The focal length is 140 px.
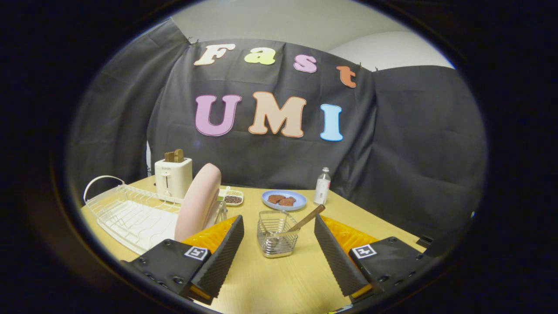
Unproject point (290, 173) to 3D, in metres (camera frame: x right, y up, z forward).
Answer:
(0.053, -0.089, 1.002)

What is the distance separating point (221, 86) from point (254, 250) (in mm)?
1026

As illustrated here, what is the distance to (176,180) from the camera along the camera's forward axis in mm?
395

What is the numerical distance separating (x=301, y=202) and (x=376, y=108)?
1257 mm

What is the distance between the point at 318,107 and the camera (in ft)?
3.361

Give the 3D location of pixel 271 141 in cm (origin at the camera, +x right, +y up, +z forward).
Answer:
(-7.5, 16.7, 94.8)

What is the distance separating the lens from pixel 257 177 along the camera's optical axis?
3.156ft

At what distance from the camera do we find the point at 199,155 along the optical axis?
0.786 m

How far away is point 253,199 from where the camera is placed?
641mm

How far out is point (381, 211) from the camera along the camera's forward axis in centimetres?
88.6

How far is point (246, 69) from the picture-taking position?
812 mm

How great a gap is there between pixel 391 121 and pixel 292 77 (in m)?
0.950

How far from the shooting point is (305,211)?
572 mm

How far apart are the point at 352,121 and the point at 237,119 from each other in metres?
0.916

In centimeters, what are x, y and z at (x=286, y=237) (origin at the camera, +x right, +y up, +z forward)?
(0.7, -17.6, 25.5)

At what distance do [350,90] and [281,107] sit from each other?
0.741 m

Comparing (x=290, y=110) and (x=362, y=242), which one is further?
(x=290, y=110)

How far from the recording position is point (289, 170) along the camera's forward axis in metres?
1.002

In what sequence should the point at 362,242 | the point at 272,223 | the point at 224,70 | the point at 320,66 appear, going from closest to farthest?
the point at 362,242
the point at 272,223
the point at 224,70
the point at 320,66

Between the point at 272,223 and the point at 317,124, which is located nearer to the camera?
the point at 272,223

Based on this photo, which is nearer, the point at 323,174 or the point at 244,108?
the point at 323,174

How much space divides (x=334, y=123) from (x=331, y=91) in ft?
1.145

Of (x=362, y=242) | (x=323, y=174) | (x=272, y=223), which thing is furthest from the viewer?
(x=323, y=174)
